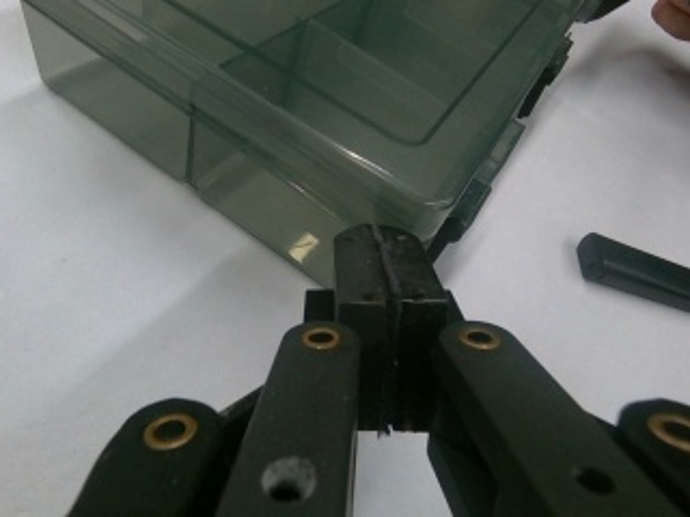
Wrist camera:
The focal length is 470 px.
> whats closer to the camera point column 389, row 210 or point column 678, row 272
Point column 389, row 210
> whats closer to the camera point column 108, row 63 or point column 533, row 190
Point column 108, row 63
> whats closer to the camera point column 598, row 31 or point column 376, row 470
Point column 376, row 470
> In three-dimensional space, how far apart are point column 533, row 190 and point column 376, row 470?
13.6 cm
